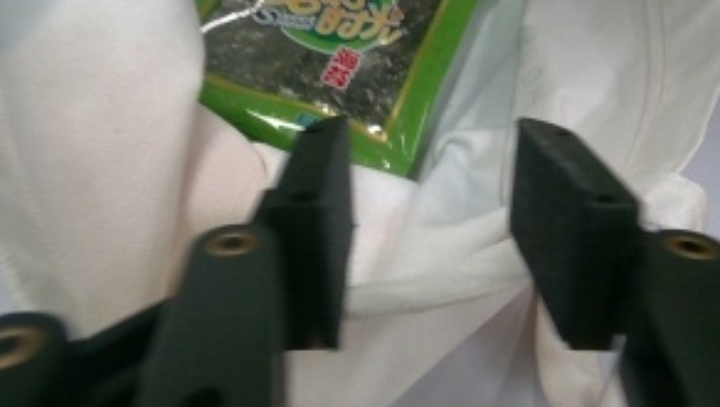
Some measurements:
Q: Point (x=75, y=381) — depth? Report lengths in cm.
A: I'd say 6.5cm.
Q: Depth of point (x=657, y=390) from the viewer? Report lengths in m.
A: Maybe 0.063m.
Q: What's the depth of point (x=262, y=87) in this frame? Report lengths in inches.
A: Roughly 7.6in from the viewpoint.
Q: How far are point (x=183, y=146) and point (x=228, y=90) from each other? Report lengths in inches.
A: I'd say 2.1in.
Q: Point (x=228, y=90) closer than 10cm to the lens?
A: no
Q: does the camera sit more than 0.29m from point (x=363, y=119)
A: no
